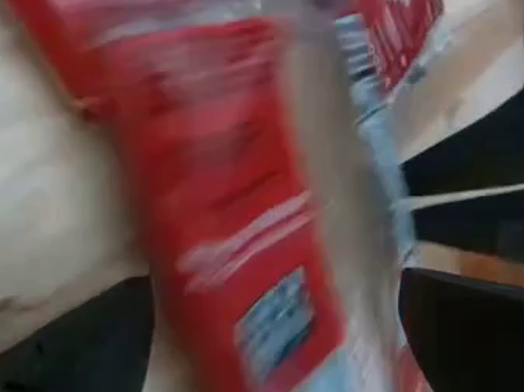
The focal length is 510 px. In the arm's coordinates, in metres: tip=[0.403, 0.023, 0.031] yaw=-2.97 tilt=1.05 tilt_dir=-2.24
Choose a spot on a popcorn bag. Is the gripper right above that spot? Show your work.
Popcorn bag: pixel (263, 235)
Spot straight below the gripper: (222, 298)
Error right in the picture ≈ 0.011 m
Error up in the picture ≈ 0.016 m
Picture right, in the arm's axes = (cos(yaw), sin(yaw)) = (cos(-2.97), sin(-2.97)) = (-0.985, -0.171)
Picture up, in the arm's axes = (-sin(yaw), cos(yaw)) = (0.171, -0.985)
Move = error right × picture right + error up × picture up = 0.011 × (-0.985, -0.171) + 0.016 × (0.171, -0.985) = (-0.008, -0.018) m
New position = tip + move = (0.403, 0.023) + (-0.008, -0.018) = (0.395, 0.005) m
Length of the move = √((-0.008)² + (-0.018)²) = 0.01970 m
Lined up (within 0.02 m)? 0.01970 < 0.02, so yes
